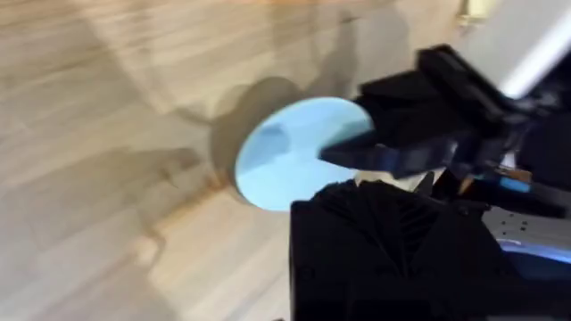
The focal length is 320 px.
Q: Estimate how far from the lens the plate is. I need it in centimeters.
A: 25.2 centimeters
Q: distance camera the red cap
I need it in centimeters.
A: not in the image
